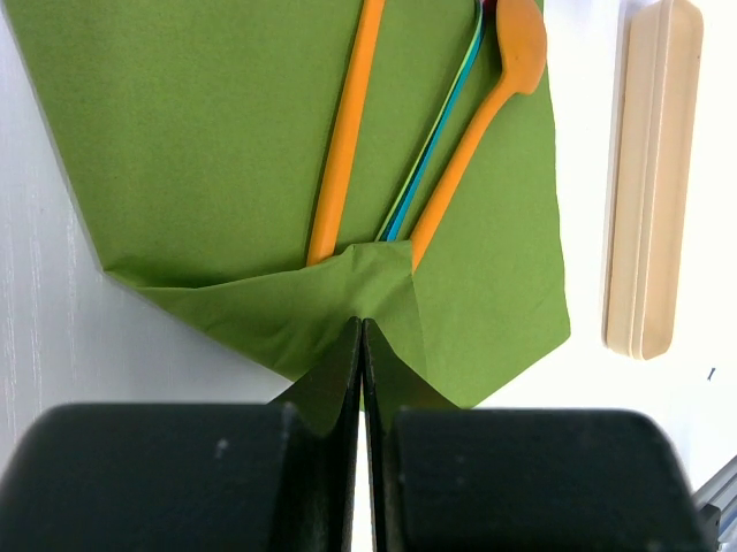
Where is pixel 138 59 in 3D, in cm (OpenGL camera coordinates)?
(-5.8, 5.2, -11.1)

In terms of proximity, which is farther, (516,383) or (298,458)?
(516,383)

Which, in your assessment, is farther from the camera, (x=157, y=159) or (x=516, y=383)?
(x=516, y=383)

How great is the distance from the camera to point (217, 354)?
133 mm

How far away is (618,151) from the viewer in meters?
0.263

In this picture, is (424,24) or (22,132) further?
(424,24)

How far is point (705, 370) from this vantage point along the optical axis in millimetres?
403

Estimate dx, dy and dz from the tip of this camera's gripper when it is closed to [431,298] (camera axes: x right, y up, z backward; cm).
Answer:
(2.7, 0.8, -3.2)

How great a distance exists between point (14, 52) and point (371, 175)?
3.91 inches

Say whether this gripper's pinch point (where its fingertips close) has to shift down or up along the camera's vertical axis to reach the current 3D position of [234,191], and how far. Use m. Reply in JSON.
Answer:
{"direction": "up", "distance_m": 0.041}

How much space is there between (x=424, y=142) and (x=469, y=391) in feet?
0.363

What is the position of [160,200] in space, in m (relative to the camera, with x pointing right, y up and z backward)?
(-0.056, 0.019, -0.117)

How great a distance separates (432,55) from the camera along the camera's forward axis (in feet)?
0.556

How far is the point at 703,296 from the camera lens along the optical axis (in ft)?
1.240

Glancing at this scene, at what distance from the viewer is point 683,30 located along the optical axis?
242 millimetres

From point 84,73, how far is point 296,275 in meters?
0.074

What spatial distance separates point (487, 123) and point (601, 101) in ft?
0.344

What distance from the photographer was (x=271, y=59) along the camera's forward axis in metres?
0.132

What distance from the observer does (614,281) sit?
0.270m

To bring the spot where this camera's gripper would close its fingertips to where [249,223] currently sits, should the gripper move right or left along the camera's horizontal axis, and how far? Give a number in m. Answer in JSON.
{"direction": "left", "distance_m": 0.033}

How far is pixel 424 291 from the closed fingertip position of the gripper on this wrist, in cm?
3.9

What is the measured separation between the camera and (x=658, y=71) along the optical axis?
24.0 cm

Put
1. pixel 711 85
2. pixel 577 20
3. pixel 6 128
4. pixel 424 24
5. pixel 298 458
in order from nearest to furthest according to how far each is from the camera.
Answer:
pixel 298 458
pixel 6 128
pixel 424 24
pixel 577 20
pixel 711 85

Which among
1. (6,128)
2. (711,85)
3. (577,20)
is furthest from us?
(711,85)

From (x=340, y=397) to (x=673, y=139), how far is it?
0.867 feet

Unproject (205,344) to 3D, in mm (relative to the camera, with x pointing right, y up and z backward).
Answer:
(-49, -21, -131)

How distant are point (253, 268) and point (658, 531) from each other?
123mm
